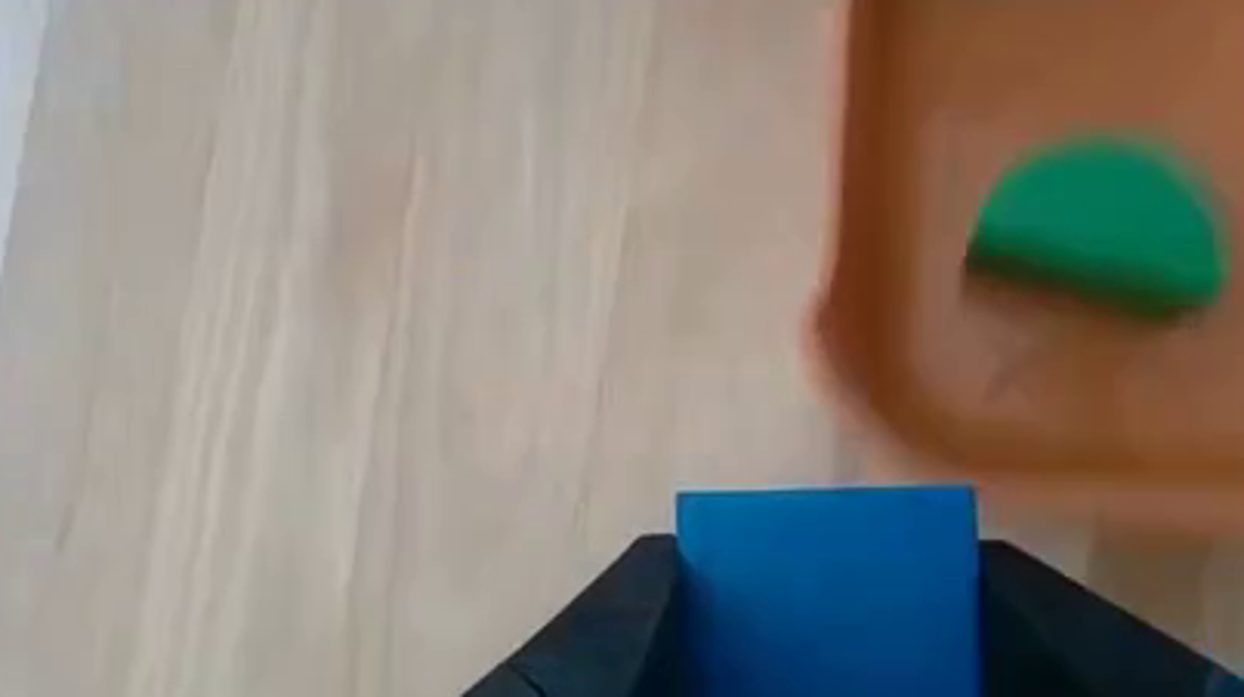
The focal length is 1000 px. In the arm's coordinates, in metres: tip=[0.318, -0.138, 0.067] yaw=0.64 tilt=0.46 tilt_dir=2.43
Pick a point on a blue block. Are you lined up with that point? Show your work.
Blue block: pixel (831, 572)
Going straight down, the gripper lands at: (819, 600)
Error right in the image ≈ 0.002 m
Error up in the image ≈ 0.004 m
Image right, in the arm's axes = (cos(yaw), sin(yaw)) = (cos(0.64), sin(0.64)) = (0.802, 0.597)
Image up, in the arm's axes = (-sin(yaw), cos(yaw)) = (-0.597, 0.802)
Move = error right * image right + error up * image up = 0.002 * (0.802, 0.597) + 0.004 * (-0.597, 0.802) = (-0.001, 0.004) m
Goal = tip + move = (0.318, -0.138) + (-0.001, 0.004) = (0.317, -0.134) m
Length of the move = sqrt((-0.001)^2 + 0.004^2) = 0.004 m
Lined up (within 0.02 m)? 0.004 < 0.02, so yes
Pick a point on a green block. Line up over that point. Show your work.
Green block: pixel (1100, 226)
Going straight down, the gripper lands at: (819, 600)
Error right in the image ≈ 0.044 m
Error up in the image ≈ 0.056 m
Image right, in the arm's axes = (cos(yaw), sin(yaw)) = (cos(0.64), sin(0.64)) = (0.802, 0.597)
Image up, in the arm's axes = (-sin(yaw), cos(yaw)) = (-0.597, 0.802)
Move = error right * image right + error up * image up = 0.044 * (0.802, 0.597) + 0.056 * (-0.597, 0.802) = (0.002, 0.071) m
Goal = tip + move = (0.318, -0.138) + (0.002, 0.071) = (0.320, -0.067) m
Length of the move = sqrt(0.002^2 + 0.071^2) = 0.071 m
Lined up to begin with (within 0.02 m)? 0.071 >= 0.02, so no
